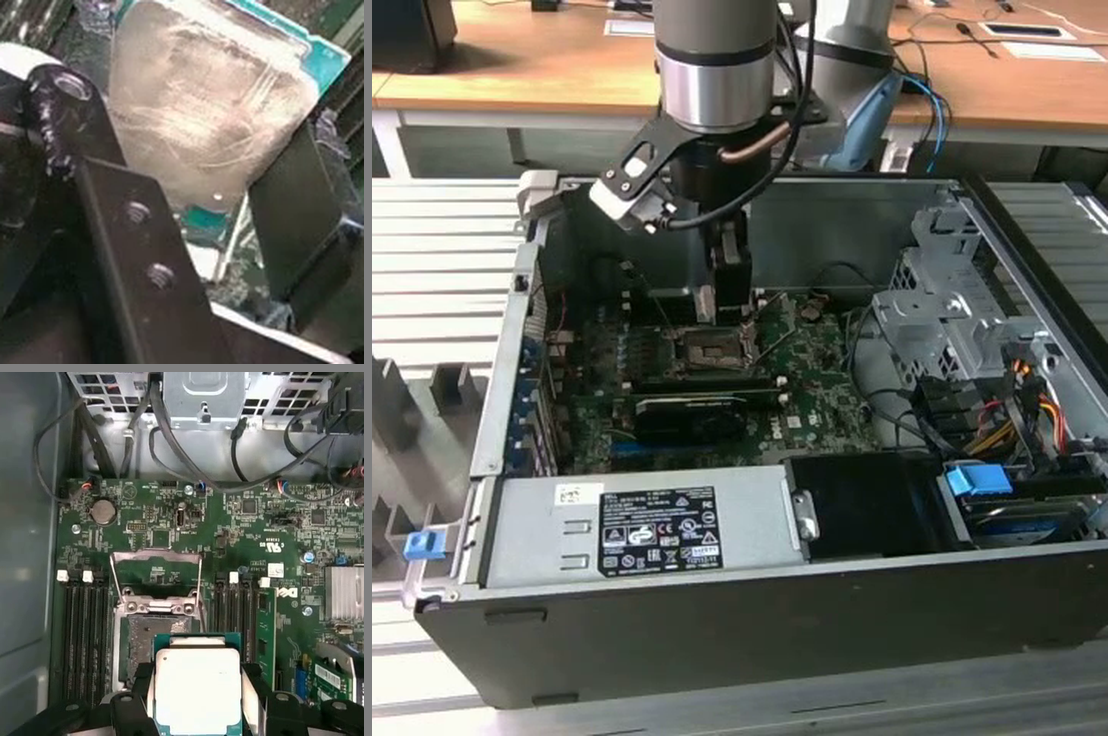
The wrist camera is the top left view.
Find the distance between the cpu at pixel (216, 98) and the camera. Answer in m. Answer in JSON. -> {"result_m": 0.143}
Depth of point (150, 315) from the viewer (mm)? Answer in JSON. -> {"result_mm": 73}
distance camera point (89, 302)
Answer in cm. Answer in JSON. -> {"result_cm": 7.8}
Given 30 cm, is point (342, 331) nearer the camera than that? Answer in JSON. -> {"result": true}
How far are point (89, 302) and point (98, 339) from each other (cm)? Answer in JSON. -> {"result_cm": 0.5}
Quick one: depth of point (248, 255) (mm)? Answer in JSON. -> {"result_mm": 308}
